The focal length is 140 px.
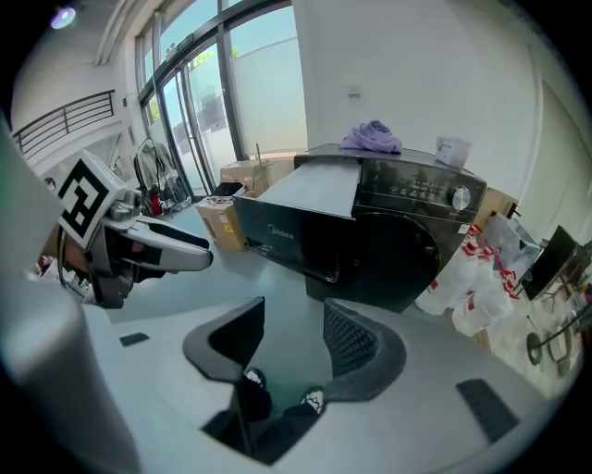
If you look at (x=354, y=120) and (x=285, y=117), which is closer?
(x=354, y=120)

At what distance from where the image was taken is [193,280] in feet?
3.32

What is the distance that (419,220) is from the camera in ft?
1.04

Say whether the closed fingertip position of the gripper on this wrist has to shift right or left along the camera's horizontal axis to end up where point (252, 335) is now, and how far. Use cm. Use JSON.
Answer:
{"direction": "left", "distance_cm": 2.6}

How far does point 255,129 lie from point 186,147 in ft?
4.58

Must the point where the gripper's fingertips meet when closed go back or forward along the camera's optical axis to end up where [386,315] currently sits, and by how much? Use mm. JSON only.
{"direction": "back", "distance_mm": 40}

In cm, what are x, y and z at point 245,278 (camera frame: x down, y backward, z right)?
(36.0, -101.6, -39.8)

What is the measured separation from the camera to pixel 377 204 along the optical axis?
1.156ft

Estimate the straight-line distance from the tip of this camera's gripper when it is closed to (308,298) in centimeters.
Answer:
84.5

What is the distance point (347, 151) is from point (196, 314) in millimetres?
497

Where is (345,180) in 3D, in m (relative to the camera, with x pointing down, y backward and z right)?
(-0.117, -0.301, 0.112)

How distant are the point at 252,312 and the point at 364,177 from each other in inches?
14.96

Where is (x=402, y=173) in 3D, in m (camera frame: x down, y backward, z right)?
(-0.145, -0.284, 0.264)

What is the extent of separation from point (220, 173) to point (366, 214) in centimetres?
149.2

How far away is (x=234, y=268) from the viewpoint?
1090 mm

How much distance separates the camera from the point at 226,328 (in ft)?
0.21

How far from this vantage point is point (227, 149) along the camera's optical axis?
5.149ft

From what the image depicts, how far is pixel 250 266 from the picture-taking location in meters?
1.10

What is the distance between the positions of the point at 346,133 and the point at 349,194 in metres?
0.96

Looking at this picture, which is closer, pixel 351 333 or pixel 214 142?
pixel 351 333

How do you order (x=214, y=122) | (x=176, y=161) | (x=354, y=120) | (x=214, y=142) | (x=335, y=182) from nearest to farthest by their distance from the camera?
(x=335, y=182) → (x=354, y=120) → (x=214, y=122) → (x=214, y=142) → (x=176, y=161)

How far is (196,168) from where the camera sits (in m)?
1.84

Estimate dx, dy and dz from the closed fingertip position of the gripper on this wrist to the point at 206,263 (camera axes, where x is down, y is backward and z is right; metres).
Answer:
(-0.018, -0.030, -0.093)

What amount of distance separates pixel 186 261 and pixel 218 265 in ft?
3.94

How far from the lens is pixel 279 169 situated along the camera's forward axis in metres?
1.55

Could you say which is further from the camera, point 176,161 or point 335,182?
point 176,161

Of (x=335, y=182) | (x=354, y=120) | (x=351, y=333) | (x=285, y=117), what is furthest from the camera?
(x=285, y=117)
